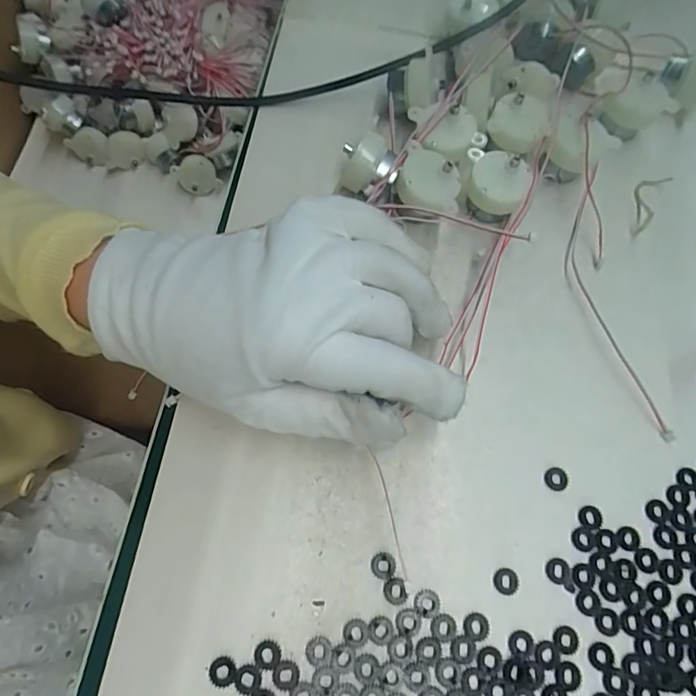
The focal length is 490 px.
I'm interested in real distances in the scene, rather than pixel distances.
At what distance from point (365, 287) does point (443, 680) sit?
16.1cm

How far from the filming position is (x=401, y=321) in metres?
0.207

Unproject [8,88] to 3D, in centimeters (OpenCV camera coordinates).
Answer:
(-31.2, -23.8, 45.4)

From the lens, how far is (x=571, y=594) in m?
0.212

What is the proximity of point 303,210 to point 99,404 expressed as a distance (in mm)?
283

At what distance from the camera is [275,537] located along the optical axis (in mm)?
212

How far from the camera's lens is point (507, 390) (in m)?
0.246

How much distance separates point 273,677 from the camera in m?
0.193

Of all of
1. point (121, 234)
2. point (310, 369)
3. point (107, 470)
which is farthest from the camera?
point (107, 470)

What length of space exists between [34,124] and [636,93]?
1.661ft

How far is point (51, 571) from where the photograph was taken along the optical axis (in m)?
0.294

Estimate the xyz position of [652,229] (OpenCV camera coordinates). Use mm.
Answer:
(174, -68, 282)

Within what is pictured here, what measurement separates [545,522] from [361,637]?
95 mm

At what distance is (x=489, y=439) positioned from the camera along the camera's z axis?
0.236 meters

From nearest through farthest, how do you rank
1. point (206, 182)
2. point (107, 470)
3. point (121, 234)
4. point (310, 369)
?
point (310, 369) → point (121, 234) → point (107, 470) → point (206, 182)

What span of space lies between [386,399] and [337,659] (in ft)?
0.348

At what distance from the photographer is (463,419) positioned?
0.239 metres

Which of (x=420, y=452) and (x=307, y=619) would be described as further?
(x=420, y=452)

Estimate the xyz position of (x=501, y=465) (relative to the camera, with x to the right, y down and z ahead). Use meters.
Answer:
(0.072, 0.055, 0.231)

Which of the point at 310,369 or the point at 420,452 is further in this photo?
the point at 420,452

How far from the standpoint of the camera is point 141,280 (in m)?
0.205

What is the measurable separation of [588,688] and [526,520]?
2.61 inches

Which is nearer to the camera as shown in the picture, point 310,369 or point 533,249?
point 310,369
